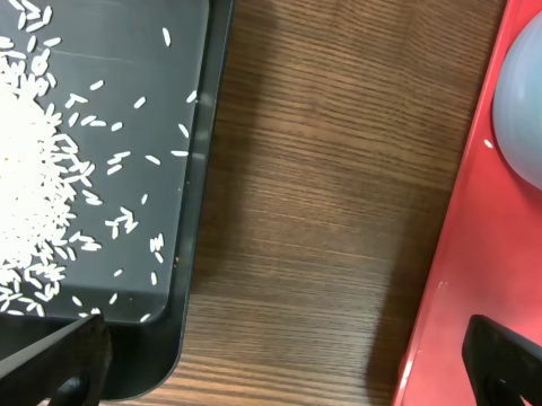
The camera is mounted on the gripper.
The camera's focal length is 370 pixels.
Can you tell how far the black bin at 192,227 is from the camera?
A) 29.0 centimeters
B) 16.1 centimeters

B

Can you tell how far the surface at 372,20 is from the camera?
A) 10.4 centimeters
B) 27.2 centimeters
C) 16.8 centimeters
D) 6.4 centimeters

C

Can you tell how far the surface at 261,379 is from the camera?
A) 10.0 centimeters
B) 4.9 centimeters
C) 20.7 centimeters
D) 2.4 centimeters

C

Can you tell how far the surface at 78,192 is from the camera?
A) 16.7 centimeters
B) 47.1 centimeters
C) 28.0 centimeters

A

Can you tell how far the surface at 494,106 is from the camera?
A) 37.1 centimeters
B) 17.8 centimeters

B

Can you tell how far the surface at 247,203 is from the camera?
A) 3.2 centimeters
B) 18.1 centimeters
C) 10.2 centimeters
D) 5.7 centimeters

B

